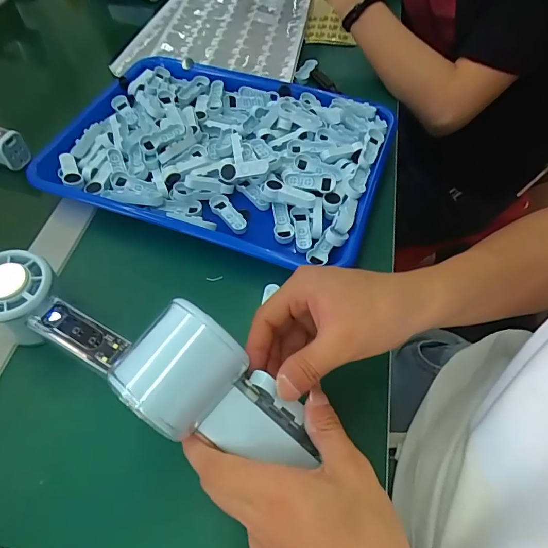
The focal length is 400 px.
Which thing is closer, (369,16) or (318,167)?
(318,167)

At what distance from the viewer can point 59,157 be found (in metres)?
0.40

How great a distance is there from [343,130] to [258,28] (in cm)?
25.4

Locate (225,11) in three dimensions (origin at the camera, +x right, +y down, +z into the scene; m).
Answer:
(-0.069, -0.379, 0.577)

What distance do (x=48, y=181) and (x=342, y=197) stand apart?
0.28 m

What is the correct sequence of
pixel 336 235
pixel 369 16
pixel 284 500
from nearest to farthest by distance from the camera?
pixel 284 500 < pixel 336 235 < pixel 369 16

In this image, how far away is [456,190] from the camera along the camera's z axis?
0.70 metres

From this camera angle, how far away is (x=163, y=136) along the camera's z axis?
408mm

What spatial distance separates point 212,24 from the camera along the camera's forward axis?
1.871 feet

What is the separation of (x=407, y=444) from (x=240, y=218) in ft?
0.81

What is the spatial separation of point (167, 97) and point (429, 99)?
31.7cm

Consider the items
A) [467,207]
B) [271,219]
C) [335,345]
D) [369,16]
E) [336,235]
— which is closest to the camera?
[335,345]

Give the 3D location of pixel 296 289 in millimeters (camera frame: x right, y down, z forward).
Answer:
(14, 10, 244)

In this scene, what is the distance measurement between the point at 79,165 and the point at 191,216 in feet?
0.43

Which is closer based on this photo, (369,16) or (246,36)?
(369,16)

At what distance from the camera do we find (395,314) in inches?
9.15

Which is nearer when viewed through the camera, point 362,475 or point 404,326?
point 362,475

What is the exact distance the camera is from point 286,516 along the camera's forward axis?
19.5 centimetres

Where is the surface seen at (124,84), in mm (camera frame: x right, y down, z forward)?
(-175, -221, 468)

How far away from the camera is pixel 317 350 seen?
232 mm

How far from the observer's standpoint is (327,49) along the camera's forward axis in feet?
1.89

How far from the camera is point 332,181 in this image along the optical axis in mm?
395
